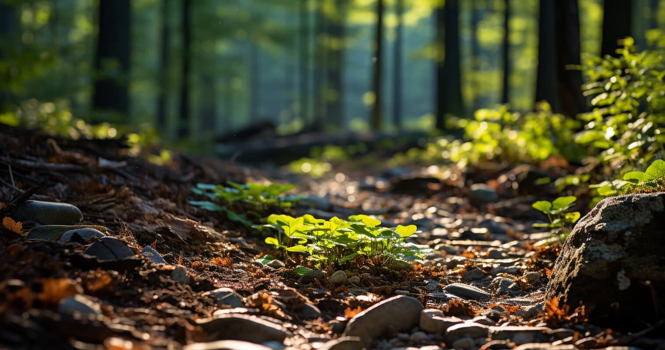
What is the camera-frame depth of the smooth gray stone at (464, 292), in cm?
295.3
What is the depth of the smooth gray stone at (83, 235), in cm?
277.9
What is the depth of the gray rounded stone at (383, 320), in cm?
237.5
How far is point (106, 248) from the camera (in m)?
2.576
